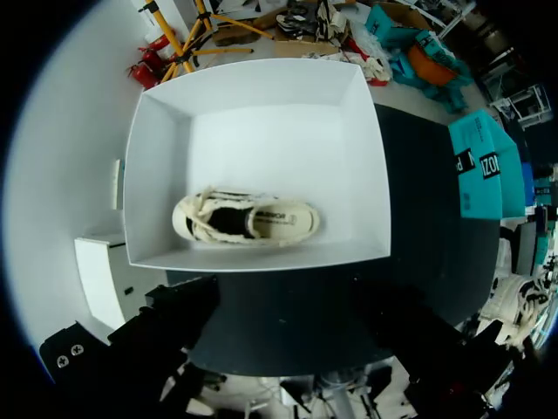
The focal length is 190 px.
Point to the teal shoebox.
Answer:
(488, 170)

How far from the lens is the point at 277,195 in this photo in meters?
0.342

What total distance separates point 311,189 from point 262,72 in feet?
0.755

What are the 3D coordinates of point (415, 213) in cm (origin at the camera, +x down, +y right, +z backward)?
(-0.2, 30.3, -34.9)

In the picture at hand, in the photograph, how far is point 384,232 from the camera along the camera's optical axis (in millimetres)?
214

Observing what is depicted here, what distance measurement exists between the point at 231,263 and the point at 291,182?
185 mm

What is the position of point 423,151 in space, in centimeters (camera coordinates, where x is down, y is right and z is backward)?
(-15.9, 35.1, -34.8)

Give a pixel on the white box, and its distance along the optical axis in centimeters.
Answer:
(262, 121), 34.1 centimeters

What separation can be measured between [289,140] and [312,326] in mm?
394

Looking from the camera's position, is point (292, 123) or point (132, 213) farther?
point (292, 123)

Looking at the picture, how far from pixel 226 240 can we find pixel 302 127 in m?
0.260

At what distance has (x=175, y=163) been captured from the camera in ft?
1.111

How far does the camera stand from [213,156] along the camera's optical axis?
340 millimetres

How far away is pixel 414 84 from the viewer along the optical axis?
3.376 ft

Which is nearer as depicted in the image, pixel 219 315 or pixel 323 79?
pixel 323 79

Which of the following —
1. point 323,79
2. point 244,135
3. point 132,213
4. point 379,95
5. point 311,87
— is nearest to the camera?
point 132,213

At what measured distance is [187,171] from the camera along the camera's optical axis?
339mm

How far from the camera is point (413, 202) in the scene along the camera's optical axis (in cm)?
34.8

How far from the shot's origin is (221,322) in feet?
1.127
